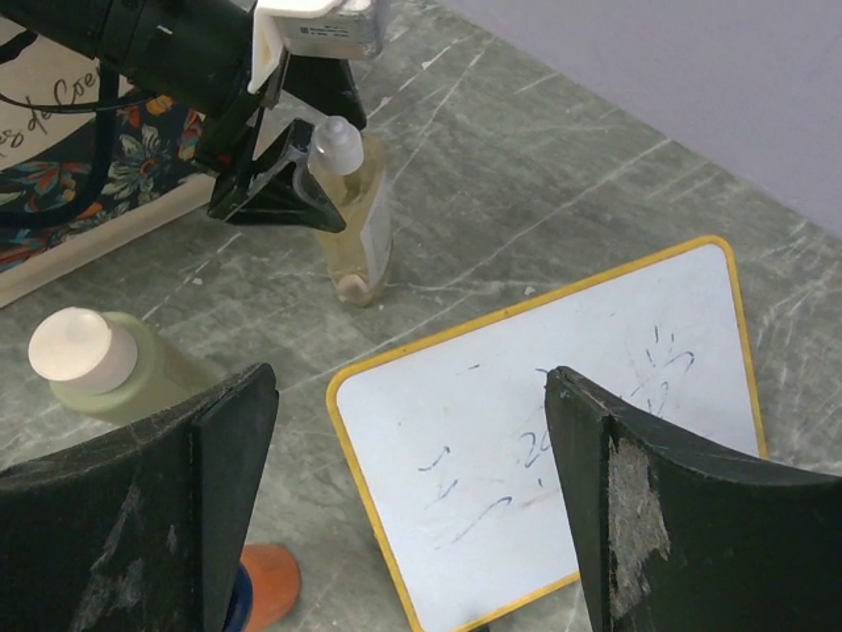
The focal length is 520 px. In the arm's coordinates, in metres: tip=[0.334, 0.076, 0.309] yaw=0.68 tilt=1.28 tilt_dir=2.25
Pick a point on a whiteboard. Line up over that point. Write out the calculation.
Whiteboard: pixel (440, 420)
Going straight down, the gripper lands at: (421, 459)
Offset right in the image ≈ 0.012 m
Offset up in the image ≈ 0.023 m
Image right, in the arm's axes = (cos(yaw), sin(yaw)) = (cos(0.68), sin(0.68)) = (0.778, 0.629)
Image up, in the arm's axes = (-sin(yaw), cos(yaw)) = (-0.629, 0.778)
Move = offset right * image right + offset up * image up = 0.012 * (0.778, 0.629) + 0.023 * (-0.629, 0.778) = (-0.005, 0.025) m
Target = tip + move = (0.334, 0.076) + (-0.005, 0.025) = (0.329, 0.101) m
Length of the move = sqrt((-0.005)^2 + 0.025^2) = 0.025 m
Lined up before moving (within 0.02 m)? 0.025 >= 0.02, so no
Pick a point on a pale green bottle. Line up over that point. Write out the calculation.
Pale green bottle: pixel (107, 365)
Going straight down, the gripper lands at: (421, 459)
Offset right in the image ≈ -0.188 m
Offset up in the image ≈ 0.047 m
Image right, in the arm's axes = (cos(yaw), sin(yaw)) = (cos(0.68), sin(0.68)) = (0.778, 0.629)
Image up, in the arm's axes = (-sin(yaw), cos(yaw)) = (-0.629, 0.778)
Move = offset right * image right + offset up * image up = -0.188 * (0.778, 0.629) + 0.047 * (-0.629, 0.778) = (-0.176, -0.082) m
Target = tip + move = (0.334, 0.076) + (-0.176, -0.082) = (0.158, -0.006) m
Length of the move = sqrt((-0.176)^2 + (-0.082)^2) = 0.194 m
Lined up before moving (within 0.02 m)? 0.194 >= 0.02, so no
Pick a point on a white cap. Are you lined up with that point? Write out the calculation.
White cap: pixel (80, 349)
Going straight down, the gripper lands at: (421, 459)
Offset right in the image ≈ -0.202 m
Offset up in the image ≈ 0.054 m
Image right, in the arm's axes = (cos(yaw), sin(yaw)) = (cos(0.68), sin(0.68)) = (0.778, 0.629)
Image up, in the arm's axes = (-sin(yaw), cos(yaw)) = (-0.629, 0.778)
Move = offset right * image right + offset up * image up = -0.202 * (0.778, 0.629) + 0.054 * (-0.629, 0.778) = (-0.191, -0.085) m
Target = tip + move = (0.334, 0.076) + (-0.191, -0.085) = (0.143, -0.009) m
Length of the move = sqrt((-0.191)^2 + (-0.085)^2) = 0.209 m
Lined up (within 0.02 m)? 0.209 >= 0.02, so no
